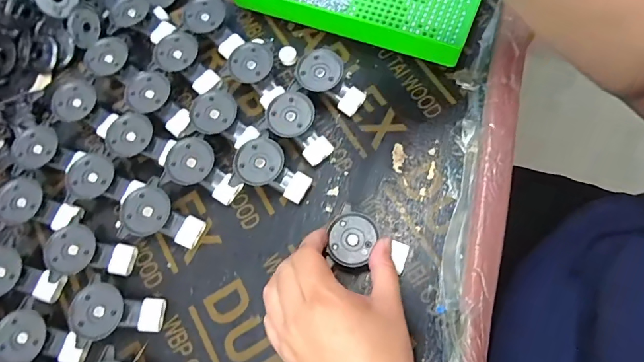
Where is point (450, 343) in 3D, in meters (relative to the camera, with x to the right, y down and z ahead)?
(0.102, 0.129, 0.312)

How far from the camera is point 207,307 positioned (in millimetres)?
349

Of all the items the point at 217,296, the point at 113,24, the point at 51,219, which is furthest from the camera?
the point at 113,24

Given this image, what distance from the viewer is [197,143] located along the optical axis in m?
0.373

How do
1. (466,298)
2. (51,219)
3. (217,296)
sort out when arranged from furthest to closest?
(51,219) → (217,296) → (466,298)

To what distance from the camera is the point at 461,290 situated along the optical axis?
31.8 centimetres

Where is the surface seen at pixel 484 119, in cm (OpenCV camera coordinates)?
(14.7, -5.5, 35.8)

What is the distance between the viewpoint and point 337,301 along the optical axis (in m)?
0.258

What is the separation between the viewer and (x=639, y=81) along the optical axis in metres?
0.335

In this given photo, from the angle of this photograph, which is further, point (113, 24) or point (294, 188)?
point (113, 24)

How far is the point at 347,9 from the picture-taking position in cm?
41.3

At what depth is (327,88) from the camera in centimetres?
37.5

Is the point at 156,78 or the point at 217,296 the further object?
the point at 156,78

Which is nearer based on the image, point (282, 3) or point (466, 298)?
point (466, 298)

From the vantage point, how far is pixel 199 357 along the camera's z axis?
0.338m

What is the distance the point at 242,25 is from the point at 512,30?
275 millimetres

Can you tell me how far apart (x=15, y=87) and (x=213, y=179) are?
277mm

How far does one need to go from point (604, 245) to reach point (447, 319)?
126 mm

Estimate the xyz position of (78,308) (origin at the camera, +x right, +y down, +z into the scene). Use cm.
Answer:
(-19.6, 10.3, 33.6)

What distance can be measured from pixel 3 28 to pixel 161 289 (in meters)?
0.342

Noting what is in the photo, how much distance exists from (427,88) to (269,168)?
6.65 inches

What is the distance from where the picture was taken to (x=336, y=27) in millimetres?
396

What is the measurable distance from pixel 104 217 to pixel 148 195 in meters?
0.077
